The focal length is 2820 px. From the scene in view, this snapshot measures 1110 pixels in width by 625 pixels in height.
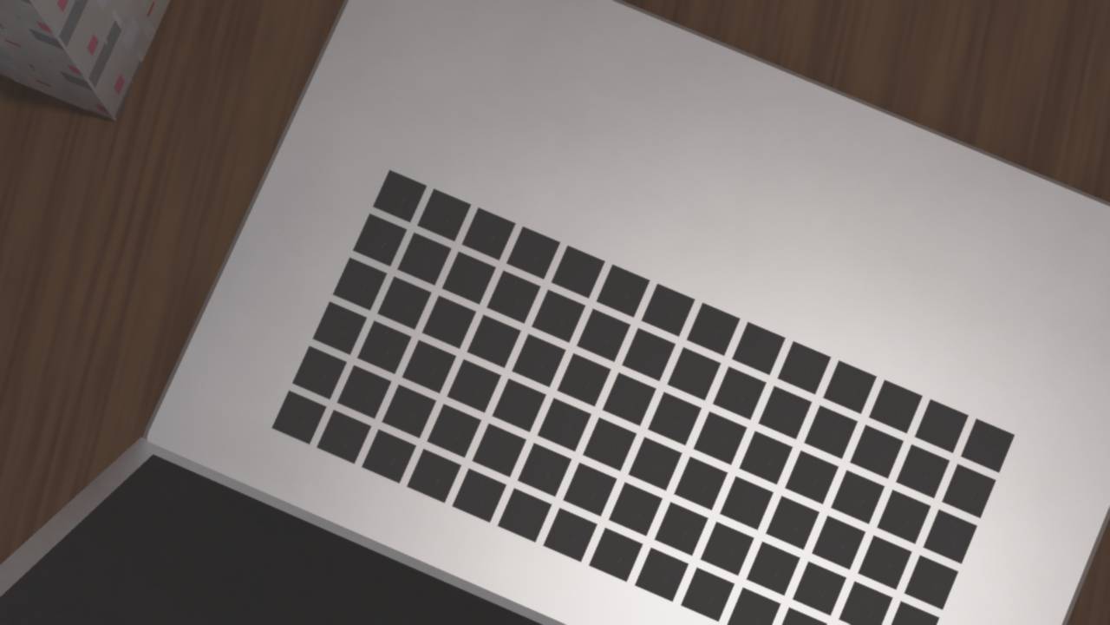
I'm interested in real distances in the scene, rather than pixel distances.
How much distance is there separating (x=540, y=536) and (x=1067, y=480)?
0.664 ft

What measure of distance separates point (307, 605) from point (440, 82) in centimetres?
22.4

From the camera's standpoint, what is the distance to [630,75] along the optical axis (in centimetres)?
111.1

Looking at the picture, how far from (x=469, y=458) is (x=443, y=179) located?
11.1cm

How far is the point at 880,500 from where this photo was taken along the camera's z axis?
1079 millimetres

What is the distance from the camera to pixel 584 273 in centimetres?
109.6

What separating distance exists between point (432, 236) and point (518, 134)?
0.053 meters

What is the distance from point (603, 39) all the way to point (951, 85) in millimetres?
139

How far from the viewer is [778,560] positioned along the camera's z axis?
3.527ft

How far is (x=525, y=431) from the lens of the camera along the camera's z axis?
3.566ft

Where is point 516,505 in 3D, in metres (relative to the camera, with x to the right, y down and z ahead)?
(-0.015, 0.074, 1.081)

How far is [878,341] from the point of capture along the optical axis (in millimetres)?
1090

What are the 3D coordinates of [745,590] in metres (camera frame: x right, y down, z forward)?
(0.072, 0.106, 1.073)

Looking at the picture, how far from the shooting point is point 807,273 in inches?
43.14

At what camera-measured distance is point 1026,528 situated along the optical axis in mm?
1076

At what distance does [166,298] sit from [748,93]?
0.796ft

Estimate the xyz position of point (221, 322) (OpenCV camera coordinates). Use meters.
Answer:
(-0.130, 0.004, 1.097)

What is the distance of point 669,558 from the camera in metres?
1.076
